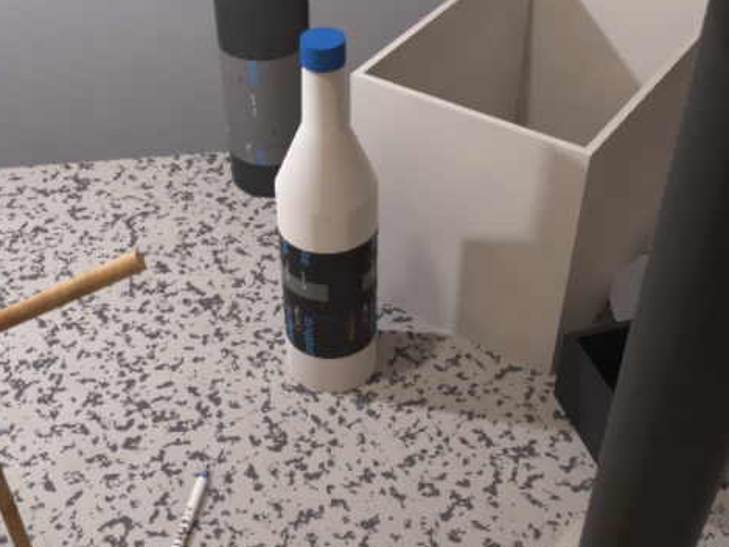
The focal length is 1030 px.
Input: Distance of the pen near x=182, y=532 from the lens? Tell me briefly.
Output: The pen near x=182, y=532 sits 736 mm from the camera.
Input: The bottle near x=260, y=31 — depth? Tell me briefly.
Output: The depth of the bottle near x=260, y=31 is 936 mm.
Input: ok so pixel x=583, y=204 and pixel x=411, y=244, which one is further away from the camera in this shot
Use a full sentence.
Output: Between pixel x=411, y=244 and pixel x=583, y=204, the one that lies farther from the camera is pixel x=411, y=244.
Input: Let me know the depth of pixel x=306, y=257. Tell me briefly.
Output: The camera sees pixel x=306, y=257 at a depth of 760 mm.
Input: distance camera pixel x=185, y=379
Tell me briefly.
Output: The depth at pixel x=185, y=379 is 863 mm.
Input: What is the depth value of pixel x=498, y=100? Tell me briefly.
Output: In camera coordinates, pixel x=498, y=100 has a depth of 1058 mm.
